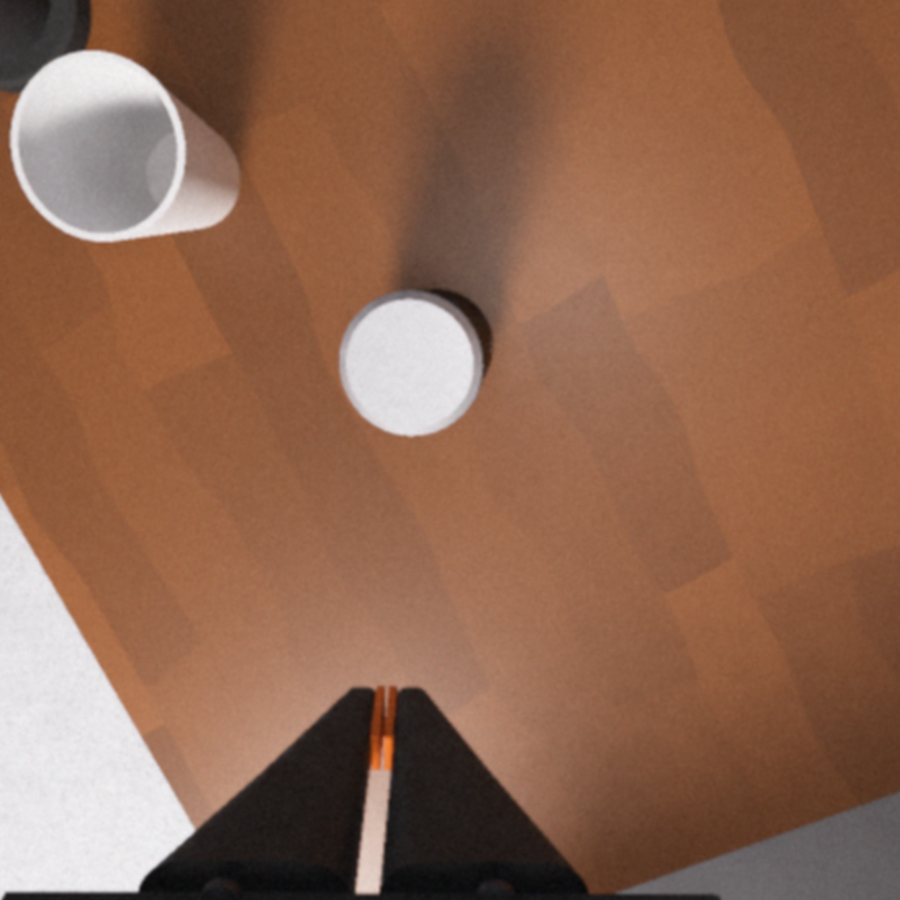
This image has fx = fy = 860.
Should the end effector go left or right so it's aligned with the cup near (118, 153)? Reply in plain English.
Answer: To reach the cup near (118, 153), the hand has to go left.
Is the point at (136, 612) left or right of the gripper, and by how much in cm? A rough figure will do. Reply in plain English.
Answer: The left/right gap between the gripper fingers and the point at (136, 612) measures 19 centimetres to the left.
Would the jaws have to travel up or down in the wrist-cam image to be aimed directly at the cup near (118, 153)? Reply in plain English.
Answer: In the camera picture, the jaws need to travel toward the cup near (118, 153) by going up.
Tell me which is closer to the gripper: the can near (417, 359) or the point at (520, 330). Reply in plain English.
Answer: Between the can near (417, 359) and the point at (520, 330), my fingertips are closest to the can near (417, 359).
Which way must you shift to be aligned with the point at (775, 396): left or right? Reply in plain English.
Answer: To reach the point at (775, 396), the hand has to go right.
